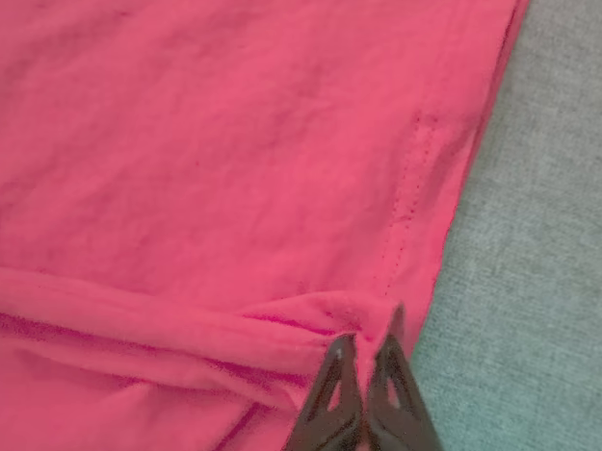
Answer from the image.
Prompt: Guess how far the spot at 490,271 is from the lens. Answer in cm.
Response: 12.7

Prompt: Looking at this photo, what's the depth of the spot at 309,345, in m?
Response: 0.110

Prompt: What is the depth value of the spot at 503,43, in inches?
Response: 5.5

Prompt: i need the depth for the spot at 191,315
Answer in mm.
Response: 119

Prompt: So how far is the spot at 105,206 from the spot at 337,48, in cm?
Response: 7.9

